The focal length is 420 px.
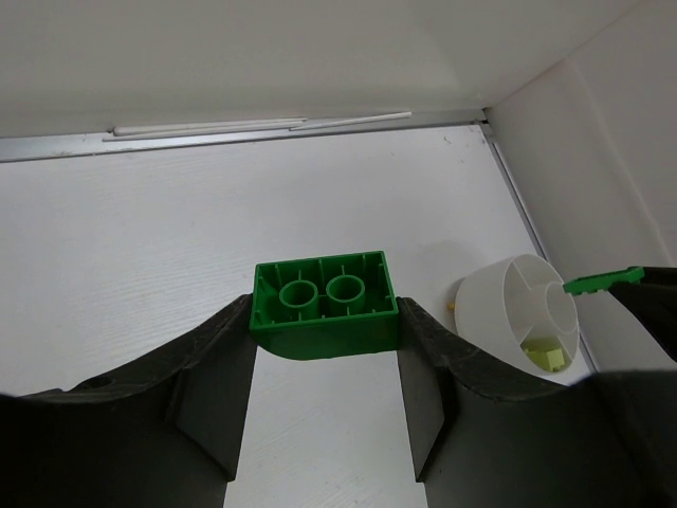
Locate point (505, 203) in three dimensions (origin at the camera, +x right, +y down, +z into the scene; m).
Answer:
(0.278, -0.095, 0.701)

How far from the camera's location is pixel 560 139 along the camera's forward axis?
71.9cm

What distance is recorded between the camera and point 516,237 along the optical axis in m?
0.688

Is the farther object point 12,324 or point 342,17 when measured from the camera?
point 342,17

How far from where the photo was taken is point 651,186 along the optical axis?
0.634 metres

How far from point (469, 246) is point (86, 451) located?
603 mm

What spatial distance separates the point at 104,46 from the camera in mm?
306

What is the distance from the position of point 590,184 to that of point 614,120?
0.347 ft

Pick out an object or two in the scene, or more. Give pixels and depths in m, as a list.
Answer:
- bigger green brick (325, 297): 0.145 m
- back wall (264, 53): 0.387 m

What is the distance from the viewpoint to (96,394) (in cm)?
6.4

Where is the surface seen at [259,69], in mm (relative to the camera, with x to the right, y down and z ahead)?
(-81, -189, 407)

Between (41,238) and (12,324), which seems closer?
(12,324)

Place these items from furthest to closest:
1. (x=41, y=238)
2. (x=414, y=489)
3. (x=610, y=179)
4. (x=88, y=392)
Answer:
(x=610, y=179) > (x=414, y=489) > (x=41, y=238) > (x=88, y=392)

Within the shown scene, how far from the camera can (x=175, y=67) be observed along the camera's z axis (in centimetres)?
35.8

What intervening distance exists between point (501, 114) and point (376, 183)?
1.294 ft

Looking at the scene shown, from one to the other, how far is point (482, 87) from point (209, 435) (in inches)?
28.21

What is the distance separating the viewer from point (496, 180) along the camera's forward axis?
0.709 meters

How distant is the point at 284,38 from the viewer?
1.240 feet
